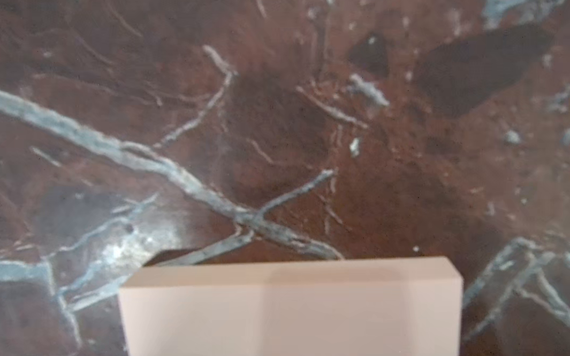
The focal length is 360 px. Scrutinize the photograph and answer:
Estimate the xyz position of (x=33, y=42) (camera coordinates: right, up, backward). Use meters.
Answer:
(-0.054, 0.027, -0.088)

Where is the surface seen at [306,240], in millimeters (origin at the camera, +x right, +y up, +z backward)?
(6, -15, -88)

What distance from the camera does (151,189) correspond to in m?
0.091

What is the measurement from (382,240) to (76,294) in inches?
3.15

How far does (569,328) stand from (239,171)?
9.2cm

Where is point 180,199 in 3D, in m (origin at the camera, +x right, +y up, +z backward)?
(-0.025, -0.005, -0.090)

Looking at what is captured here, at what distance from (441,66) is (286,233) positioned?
50mm

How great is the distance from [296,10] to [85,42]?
0.047 m

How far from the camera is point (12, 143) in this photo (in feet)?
0.305

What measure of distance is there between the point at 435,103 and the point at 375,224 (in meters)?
0.029

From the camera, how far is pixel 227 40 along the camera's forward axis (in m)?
0.083

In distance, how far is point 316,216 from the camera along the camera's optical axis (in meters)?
0.087

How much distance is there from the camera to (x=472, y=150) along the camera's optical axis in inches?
3.14

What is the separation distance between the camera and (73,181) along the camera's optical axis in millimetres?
93

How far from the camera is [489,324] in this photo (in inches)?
3.40

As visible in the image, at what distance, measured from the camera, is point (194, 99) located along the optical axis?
8.6 centimetres

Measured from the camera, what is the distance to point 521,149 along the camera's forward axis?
7.9 cm

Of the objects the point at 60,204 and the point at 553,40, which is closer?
the point at 553,40
